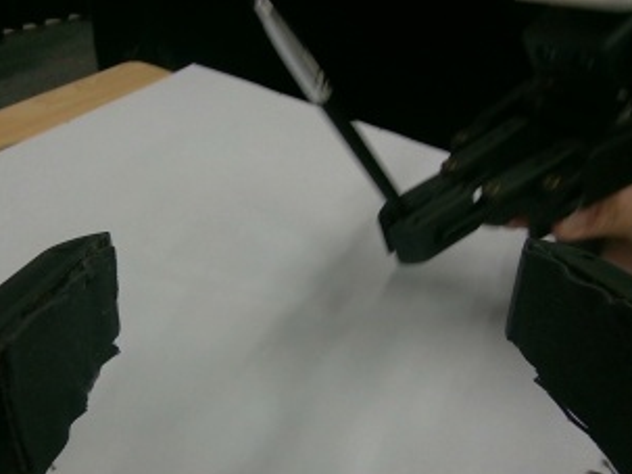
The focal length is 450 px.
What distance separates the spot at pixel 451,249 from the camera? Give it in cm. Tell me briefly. The spot at pixel 451,249 sits 37.0 centimeters from the camera.
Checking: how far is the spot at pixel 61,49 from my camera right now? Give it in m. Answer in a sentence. From where the picture was taken, the spot at pixel 61,49 is about 1.960 meters away.
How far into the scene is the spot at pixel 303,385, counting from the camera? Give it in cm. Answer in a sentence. The range from the camera to the spot at pixel 303,385 is 25.6 centimeters.
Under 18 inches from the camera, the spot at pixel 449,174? yes
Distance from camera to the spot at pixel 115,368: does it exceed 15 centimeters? yes
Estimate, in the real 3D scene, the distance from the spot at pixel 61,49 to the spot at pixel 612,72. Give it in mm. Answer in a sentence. The direct distance between the spot at pixel 61,49 and the spot at pixel 612,72 works out to 2319 millimeters.
